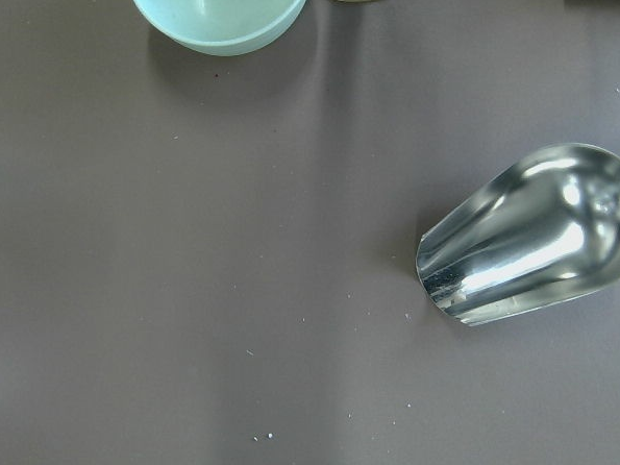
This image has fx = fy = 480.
The distance from the camera to the spot at 217,369 comes out to 35.7 cm.
Of the spot at 593,171 and the spot at 402,303, the lower depth value goes to the spot at 593,171.
The distance from the camera to the spot at 286,184 is 36.5 cm.
From the viewpoint of this photo, the spot at 456,25 is 36.2 cm away.
The camera depth at the spot at 116,404 is 36.2 cm.
A string stretched from the spot at 217,369 to the spot at 116,404 would measure 8.1 cm.
In this image, the depth of the spot at 270,34 is roughly 33.0 cm.
